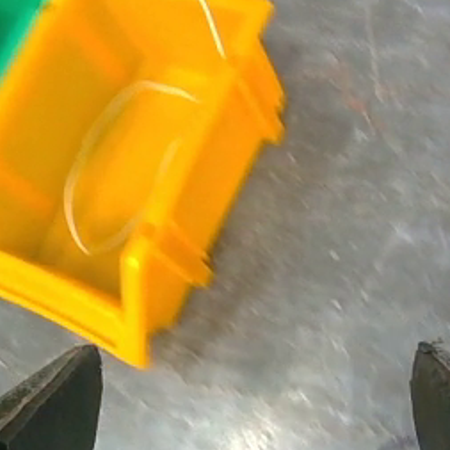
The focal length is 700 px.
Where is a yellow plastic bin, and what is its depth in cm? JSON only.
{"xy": [98, 40], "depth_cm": 38.6}
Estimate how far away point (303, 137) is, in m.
0.383
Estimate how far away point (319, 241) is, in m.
0.363
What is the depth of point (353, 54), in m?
0.391
